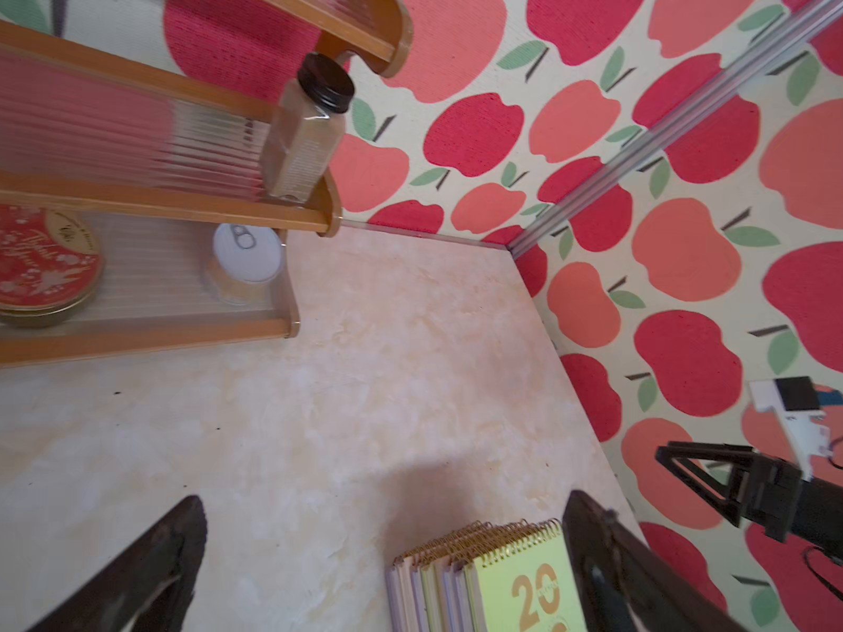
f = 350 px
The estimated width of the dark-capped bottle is 2.2 inches.
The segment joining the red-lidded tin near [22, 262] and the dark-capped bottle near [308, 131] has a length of 10.0 inches.
